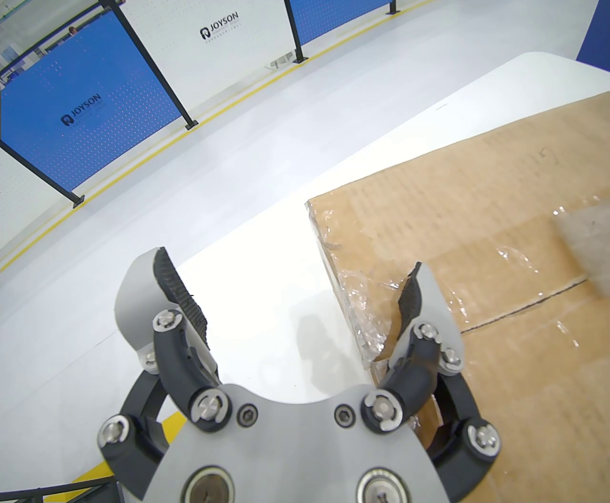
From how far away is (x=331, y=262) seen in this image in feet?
0.39

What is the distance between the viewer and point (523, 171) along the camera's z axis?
4.63 inches

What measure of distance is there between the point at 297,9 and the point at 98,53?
1.91 meters

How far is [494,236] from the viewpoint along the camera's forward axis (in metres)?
0.10

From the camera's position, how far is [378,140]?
1.392ft

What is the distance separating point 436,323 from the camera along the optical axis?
0.07 metres

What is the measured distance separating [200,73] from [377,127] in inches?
70.93

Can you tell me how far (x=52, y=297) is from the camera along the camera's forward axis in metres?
1.55

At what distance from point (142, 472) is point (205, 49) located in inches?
113.24

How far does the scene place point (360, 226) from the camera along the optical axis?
126mm

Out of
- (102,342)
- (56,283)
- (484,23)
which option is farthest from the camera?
(484,23)

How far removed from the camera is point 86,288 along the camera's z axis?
1.50 meters

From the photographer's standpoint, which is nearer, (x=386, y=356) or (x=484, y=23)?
(x=386, y=356)

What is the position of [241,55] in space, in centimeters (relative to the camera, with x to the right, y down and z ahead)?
(-53.7, -200.6, 216.8)

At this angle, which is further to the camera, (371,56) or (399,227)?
(371,56)

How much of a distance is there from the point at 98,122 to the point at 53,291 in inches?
59.42

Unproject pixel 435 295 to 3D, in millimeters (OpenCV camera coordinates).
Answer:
(49, 14, 79)

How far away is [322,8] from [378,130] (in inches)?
78.45

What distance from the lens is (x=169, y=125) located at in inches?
88.49

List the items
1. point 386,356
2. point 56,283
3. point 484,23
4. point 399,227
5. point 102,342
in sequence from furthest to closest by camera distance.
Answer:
1. point 484,23
2. point 56,283
3. point 102,342
4. point 399,227
5. point 386,356

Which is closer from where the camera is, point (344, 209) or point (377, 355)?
point (377, 355)

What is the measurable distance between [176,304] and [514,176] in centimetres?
17.6

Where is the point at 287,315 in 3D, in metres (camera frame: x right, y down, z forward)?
(-0.011, 0.076, 0.299)
